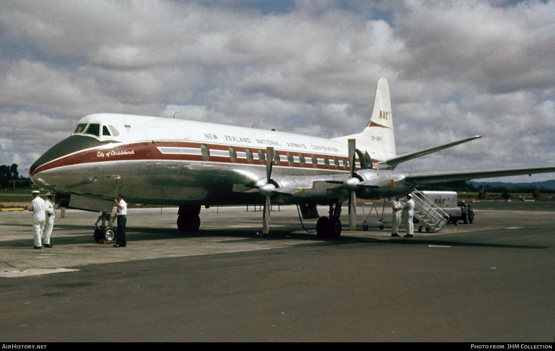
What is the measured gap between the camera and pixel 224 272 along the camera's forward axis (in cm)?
1004

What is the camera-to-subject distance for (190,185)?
17.0 m

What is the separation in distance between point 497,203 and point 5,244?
68785 mm

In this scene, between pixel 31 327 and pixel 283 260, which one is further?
pixel 283 260

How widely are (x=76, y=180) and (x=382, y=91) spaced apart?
1905 centimetres

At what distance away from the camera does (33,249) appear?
46.2 ft

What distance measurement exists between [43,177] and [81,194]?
1.30m

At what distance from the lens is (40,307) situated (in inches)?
269

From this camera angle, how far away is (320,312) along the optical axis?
6.55 metres

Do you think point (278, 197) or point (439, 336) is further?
point (278, 197)

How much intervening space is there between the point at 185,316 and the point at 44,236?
1102 cm

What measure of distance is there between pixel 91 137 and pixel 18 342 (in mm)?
10763

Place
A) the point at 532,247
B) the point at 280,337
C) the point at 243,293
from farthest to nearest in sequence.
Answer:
the point at 532,247, the point at 243,293, the point at 280,337

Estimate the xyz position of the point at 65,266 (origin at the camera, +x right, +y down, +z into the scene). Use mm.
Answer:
(-4973, 2144, 10844)

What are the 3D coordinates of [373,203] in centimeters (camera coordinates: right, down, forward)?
(499, 147, 2403)

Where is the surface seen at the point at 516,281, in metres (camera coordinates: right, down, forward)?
(4.59, 2.04, 8.90)

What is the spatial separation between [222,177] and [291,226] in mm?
9307

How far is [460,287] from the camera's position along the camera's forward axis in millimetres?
8320

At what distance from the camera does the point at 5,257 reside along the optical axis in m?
12.2

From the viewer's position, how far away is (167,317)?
20.6 ft

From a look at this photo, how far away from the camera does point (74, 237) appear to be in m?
18.3

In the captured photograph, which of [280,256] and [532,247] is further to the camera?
[532,247]

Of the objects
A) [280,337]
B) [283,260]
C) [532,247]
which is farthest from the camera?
[532,247]
